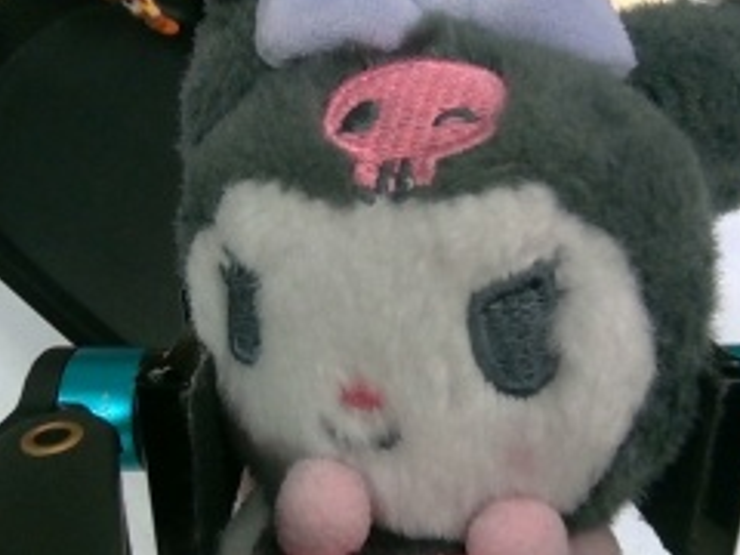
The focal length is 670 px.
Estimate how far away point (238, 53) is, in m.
0.071
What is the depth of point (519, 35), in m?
0.060
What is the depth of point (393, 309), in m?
0.051
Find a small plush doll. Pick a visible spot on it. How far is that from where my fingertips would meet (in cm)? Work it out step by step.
Where the fingertips would meet: at (400, 325), depth: about 11.2 cm
Small plush doll: at (473, 146), depth: about 5.2 cm
Ahead = object depth - fingertip depth = 5.2 - 11.2 = -6.0 cm
Right of the fingertips: about 0.1 cm
Down from the fingertips: about -1.7 cm
Straight-line distance = sqrt(ahead^2 + right^2 + down^2) = sqrt((-6.0)^2 + 0.1^2 + (-1.7)^2) = 6.2 cm
